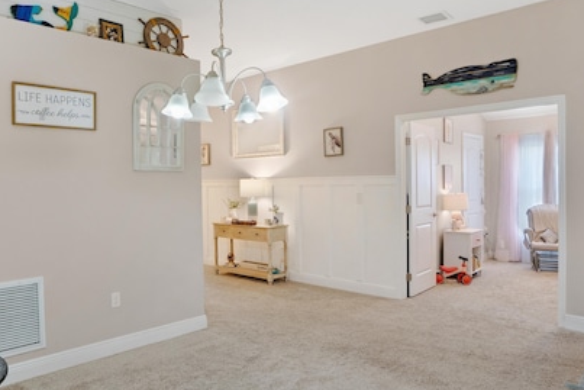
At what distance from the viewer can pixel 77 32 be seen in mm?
3408

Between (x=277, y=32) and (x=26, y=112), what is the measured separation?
8.46 ft

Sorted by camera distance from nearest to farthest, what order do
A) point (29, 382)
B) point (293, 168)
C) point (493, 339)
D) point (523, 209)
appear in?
point (29, 382) → point (493, 339) → point (293, 168) → point (523, 209)

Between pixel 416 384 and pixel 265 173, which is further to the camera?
pixel 265 173

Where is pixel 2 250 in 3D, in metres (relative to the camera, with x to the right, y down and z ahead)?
(-1.91, 0.36, 2.92)

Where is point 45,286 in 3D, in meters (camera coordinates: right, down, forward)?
(-1.73, 0.64, 3.12)

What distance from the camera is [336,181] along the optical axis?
557cm

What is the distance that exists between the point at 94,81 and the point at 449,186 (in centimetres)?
497

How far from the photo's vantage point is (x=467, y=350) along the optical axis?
3.61 meters

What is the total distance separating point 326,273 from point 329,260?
173 millimetres

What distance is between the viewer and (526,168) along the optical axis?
7.82 meters

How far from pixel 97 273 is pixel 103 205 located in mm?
517

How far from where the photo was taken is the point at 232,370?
10.5ft

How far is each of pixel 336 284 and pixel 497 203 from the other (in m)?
3.92

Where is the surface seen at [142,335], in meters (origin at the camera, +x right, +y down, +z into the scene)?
(-1.21, 1.13, 3.65)

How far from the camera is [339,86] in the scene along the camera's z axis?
18.1ft

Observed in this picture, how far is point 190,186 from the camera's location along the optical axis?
158 inches

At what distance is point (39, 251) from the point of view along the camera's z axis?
10.1ft

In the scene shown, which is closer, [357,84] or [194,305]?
[194,305]

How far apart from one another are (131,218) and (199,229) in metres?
0.67

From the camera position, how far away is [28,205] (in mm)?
3032

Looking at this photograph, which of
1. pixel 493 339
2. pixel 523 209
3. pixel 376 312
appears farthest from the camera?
pixel 523 209

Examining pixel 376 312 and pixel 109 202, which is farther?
pixel 376 312
